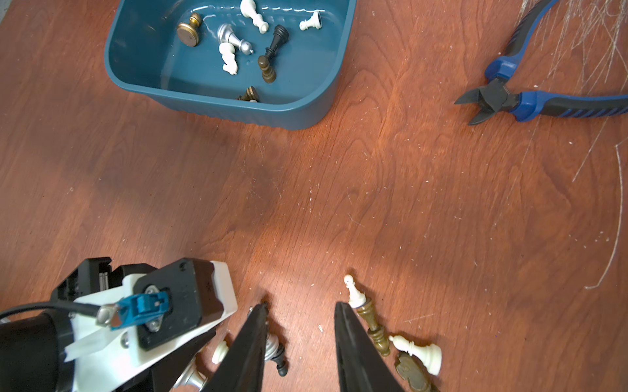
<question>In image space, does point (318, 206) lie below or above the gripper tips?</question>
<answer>above</answer>
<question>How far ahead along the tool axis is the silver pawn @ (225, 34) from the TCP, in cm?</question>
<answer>24.3</answer>
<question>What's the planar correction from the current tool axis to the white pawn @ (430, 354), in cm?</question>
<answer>10.0 right / 9.8 down</answer>
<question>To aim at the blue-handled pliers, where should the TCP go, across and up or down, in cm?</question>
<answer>18.5 right / 6.9 up</answer>
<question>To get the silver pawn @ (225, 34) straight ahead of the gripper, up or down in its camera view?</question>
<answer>up</answer>
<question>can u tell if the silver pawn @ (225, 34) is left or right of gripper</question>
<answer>left</answer>
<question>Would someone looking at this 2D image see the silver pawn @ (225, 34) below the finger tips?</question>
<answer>no</answer>
